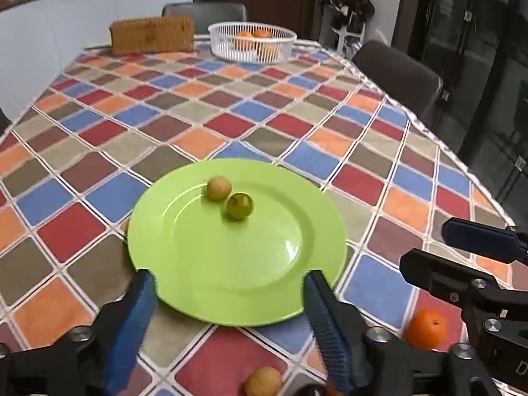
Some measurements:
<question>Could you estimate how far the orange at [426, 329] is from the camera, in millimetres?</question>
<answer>207 millimetres.</answer>
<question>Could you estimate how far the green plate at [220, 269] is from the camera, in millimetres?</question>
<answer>281 millimetres.</answer>
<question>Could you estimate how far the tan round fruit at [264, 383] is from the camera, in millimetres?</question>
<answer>186 millimetres.</answer>
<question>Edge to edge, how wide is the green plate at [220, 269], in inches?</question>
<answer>8.4 inches.</answer>
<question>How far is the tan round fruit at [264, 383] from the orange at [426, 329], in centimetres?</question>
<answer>14.9 centimetres.</answer>
